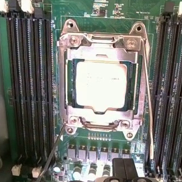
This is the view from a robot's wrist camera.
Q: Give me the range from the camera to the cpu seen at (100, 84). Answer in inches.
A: The depth is 7.3 in.
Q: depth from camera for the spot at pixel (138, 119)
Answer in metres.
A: It's about 0.193 m away.
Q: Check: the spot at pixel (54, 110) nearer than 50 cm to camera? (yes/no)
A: yes
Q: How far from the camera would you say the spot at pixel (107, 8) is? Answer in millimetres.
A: Approximately 177 mm.
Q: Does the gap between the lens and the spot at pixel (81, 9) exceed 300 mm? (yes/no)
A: no
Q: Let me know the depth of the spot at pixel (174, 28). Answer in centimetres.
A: About 16.8 cm.
